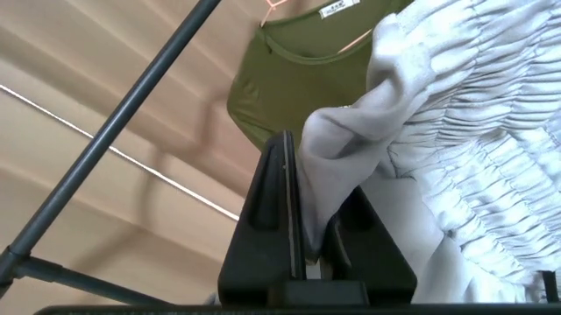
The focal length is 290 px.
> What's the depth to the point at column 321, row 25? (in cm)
50.6 cm
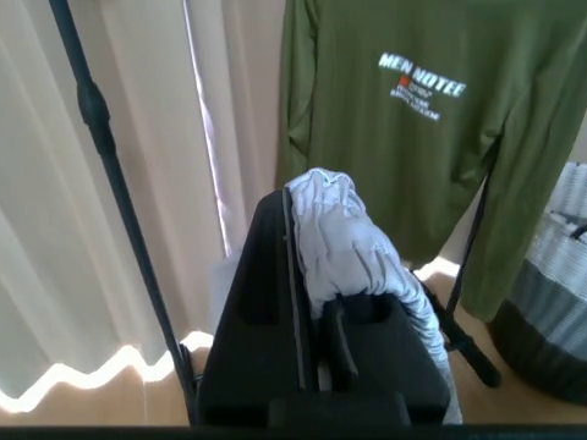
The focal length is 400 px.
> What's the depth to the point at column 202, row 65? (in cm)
70.9 cm
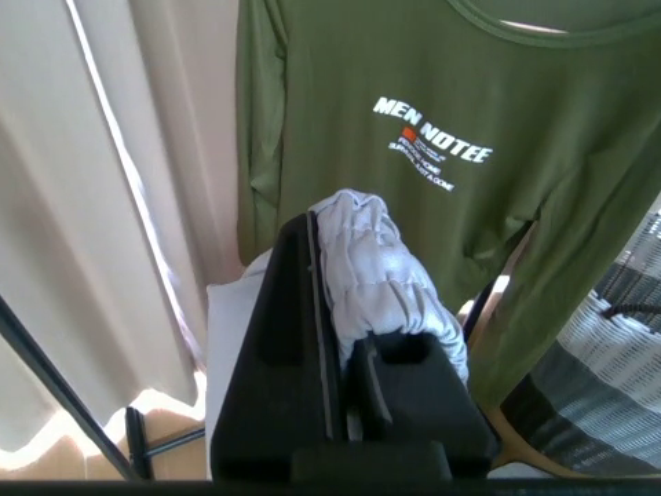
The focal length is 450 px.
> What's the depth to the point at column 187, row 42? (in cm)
52.0 cm
